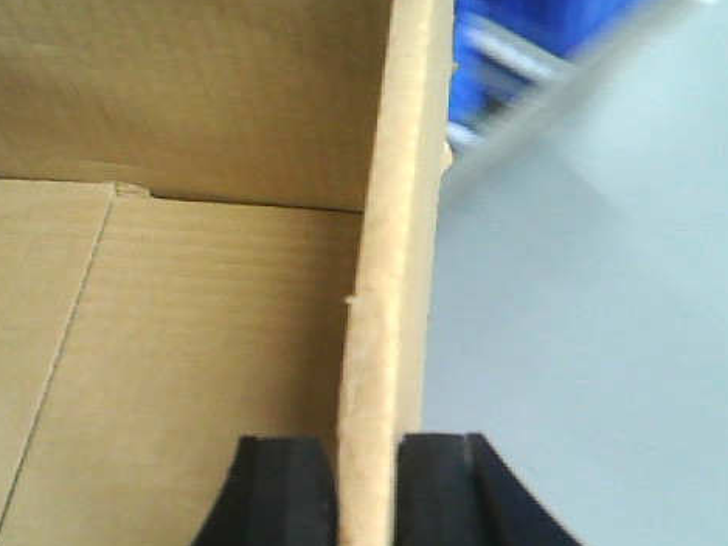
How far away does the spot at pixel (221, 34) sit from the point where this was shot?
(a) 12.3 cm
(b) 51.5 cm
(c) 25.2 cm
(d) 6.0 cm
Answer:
c
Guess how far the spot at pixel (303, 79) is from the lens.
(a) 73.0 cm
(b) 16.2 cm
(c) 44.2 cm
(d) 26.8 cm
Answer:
d
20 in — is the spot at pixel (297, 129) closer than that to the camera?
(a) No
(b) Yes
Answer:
b
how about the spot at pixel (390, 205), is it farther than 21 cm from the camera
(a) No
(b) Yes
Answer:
a
